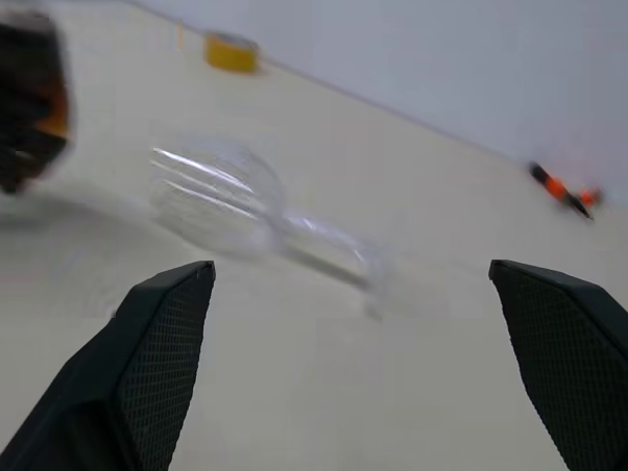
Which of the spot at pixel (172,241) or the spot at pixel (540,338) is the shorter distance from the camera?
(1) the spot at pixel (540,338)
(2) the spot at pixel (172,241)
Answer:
1
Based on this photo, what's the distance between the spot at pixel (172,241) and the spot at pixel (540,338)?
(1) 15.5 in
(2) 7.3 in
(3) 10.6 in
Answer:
3
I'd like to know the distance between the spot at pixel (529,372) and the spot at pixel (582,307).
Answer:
0.9 in
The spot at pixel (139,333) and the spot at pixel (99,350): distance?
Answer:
0.2 in
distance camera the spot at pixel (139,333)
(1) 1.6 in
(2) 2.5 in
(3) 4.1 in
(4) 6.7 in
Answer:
2
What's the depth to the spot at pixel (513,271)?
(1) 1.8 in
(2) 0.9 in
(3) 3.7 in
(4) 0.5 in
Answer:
3
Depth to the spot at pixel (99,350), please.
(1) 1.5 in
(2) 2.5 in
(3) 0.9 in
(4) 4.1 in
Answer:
2
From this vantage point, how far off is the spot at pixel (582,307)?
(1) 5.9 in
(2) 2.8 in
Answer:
2
